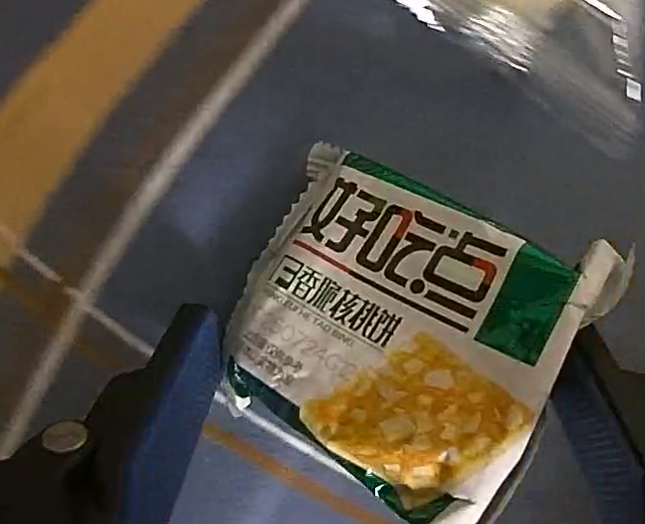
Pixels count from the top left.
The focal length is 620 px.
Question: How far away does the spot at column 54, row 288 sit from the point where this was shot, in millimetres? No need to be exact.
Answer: Approx. 135 mm.

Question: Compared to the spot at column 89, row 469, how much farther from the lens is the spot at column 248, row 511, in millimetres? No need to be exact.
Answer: Approx. 59 mm.

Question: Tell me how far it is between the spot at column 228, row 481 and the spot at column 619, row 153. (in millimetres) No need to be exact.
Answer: Approx. 132 mm.

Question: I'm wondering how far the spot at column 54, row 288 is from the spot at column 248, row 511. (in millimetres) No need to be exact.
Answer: Approx. 68 mm.

